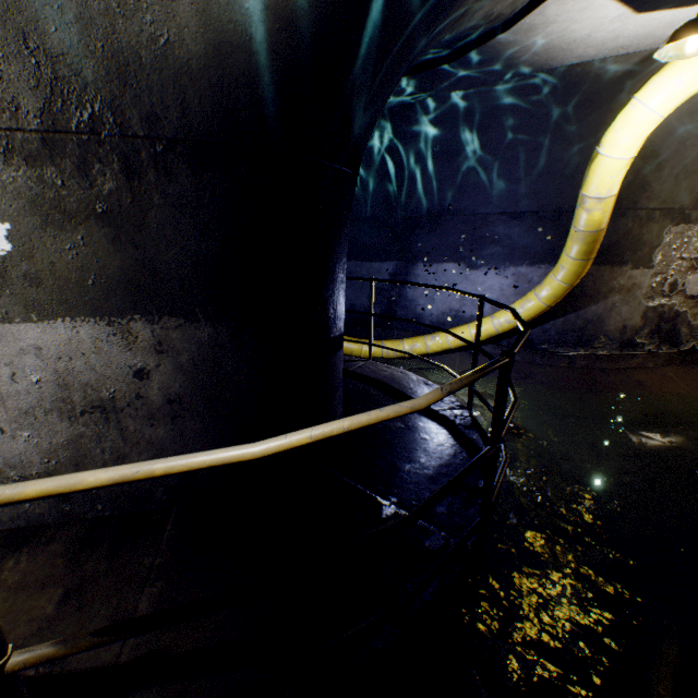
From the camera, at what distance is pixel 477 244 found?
22.6 feet

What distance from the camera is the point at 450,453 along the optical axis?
3037 millimetres

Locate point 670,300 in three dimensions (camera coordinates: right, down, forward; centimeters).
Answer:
(585, -88, 635)

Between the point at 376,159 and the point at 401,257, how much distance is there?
6.71 feet

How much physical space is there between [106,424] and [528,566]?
355 centimetres

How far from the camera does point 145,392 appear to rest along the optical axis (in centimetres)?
215

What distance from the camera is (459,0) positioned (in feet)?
7.97

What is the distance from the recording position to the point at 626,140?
3898mm

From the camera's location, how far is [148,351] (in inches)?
81.7

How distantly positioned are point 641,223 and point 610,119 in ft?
6.14

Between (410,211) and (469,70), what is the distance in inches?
122

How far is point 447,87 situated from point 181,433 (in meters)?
5.40

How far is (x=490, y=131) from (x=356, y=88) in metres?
4.51

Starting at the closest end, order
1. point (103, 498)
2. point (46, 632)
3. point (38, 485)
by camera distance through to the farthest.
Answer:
point (38, 485) → point (46, 632) → point (103, 498)

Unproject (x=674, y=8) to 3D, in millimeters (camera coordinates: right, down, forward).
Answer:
(2915, -3052, 3125)

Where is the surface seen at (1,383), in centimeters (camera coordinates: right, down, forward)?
(-197, 19, 198)

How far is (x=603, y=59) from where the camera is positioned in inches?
163

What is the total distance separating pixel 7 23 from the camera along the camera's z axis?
4.53 ft

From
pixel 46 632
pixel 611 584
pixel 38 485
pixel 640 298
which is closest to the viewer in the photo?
pixel 38 485

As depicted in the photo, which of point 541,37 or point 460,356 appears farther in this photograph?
point 460,356

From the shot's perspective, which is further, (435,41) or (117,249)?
(435,41)

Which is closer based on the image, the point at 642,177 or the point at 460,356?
the point at 642,177

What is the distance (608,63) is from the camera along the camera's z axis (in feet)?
13.8
